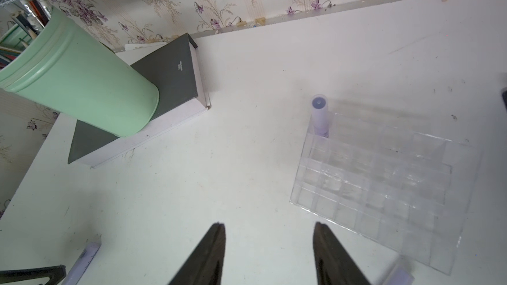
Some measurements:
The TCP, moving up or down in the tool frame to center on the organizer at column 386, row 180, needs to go 75 mm down.
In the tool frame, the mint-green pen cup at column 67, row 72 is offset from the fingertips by 237 mm to the left, 35 mm up and 167 mm forward.
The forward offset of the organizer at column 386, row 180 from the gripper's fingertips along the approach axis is 121 mm.
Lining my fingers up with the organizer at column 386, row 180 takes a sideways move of 144 mm to the right.
